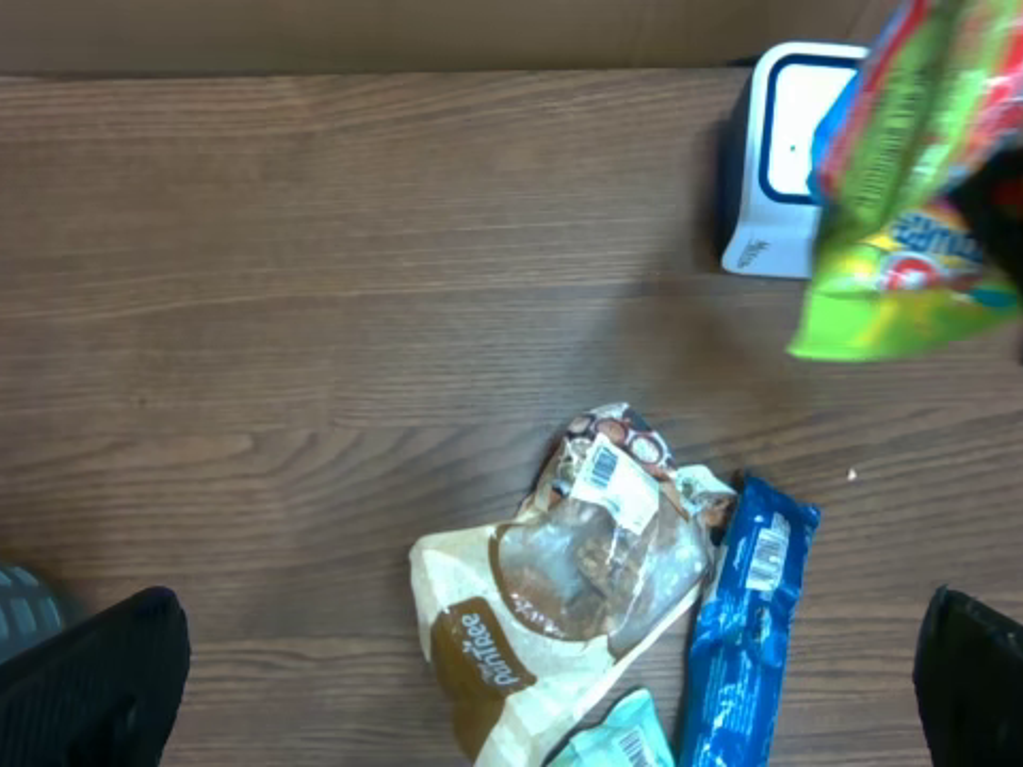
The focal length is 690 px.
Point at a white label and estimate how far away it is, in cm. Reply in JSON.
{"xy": [612, 482], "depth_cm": 40.5}
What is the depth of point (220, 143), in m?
0.476
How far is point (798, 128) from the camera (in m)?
0.407
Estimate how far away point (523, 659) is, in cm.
38.2
